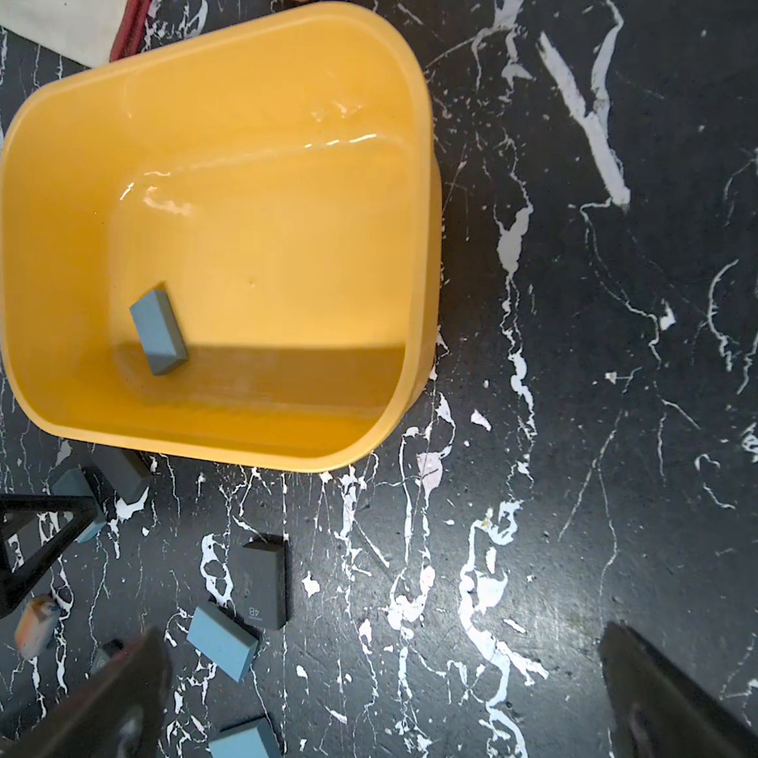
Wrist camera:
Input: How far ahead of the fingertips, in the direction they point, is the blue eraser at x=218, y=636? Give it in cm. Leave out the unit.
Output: 11.8
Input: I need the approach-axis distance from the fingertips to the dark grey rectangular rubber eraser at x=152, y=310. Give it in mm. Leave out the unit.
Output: 200
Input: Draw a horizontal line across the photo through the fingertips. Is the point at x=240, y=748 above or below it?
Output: below
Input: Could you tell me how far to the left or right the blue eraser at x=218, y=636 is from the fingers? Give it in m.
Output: left by 0.108
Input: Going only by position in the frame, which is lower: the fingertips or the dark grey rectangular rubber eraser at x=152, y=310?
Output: the fingertips
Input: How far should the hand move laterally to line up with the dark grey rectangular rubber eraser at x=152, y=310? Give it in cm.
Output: left by 14.8
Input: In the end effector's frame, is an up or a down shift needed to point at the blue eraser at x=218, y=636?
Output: down
